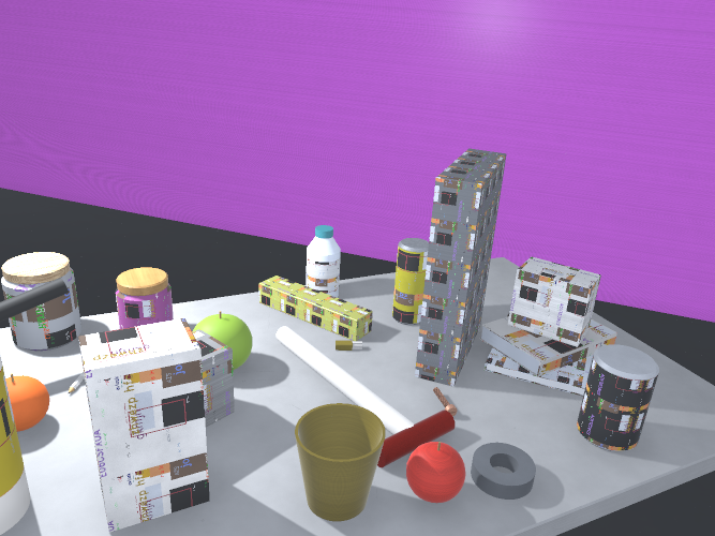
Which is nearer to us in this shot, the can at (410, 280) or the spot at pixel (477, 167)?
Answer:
the spot at pixel (477, 167)
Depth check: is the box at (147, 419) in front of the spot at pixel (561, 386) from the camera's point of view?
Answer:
yes
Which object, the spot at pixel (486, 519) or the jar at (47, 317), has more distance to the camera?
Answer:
the jar at (47, 317)
